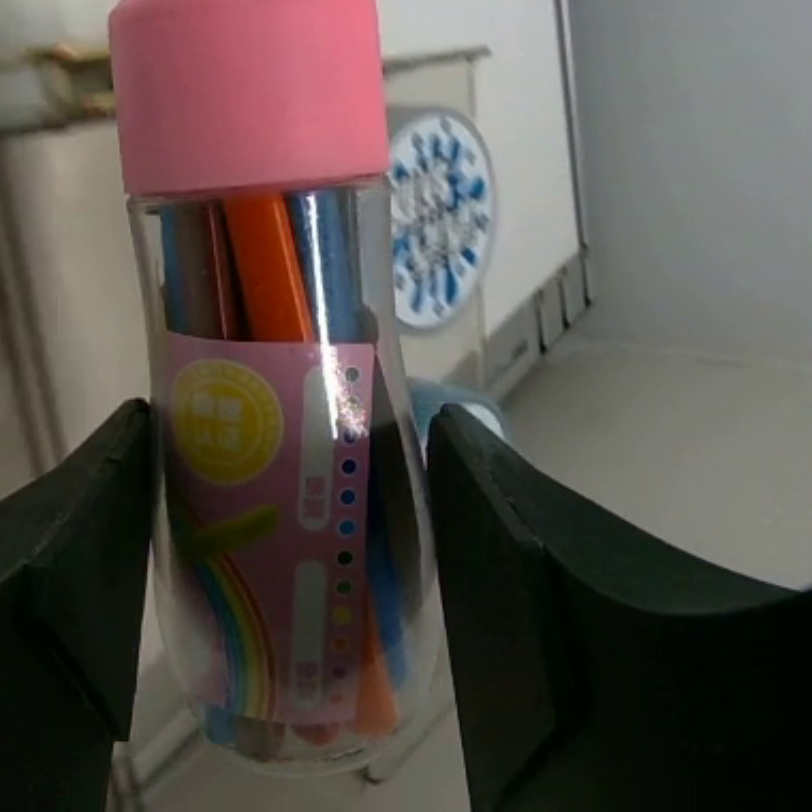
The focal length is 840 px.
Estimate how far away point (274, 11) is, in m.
0.113
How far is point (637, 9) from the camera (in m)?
0.458
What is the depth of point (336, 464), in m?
0.118
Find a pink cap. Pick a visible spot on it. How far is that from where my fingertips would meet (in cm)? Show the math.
Where the fingertips would meet: at (294, 431), depth ≈ 14.9 cm
Pink cap: at (248, 86), depth ≈ 11.3 cm
Ahead = object depth - fingertip depth = 11.3 - 14.9 = -3.6 cm
Right of the fingertips ≈ -0.5 cm
Down from the fingertips ≈ -5.2 cm
Total distance = sqrt(ahead^2 + right^2 + down^2) = sqrt((-3.6)^2 + (-0.5)^2 + (-5.2)^2) = 6.3 cm
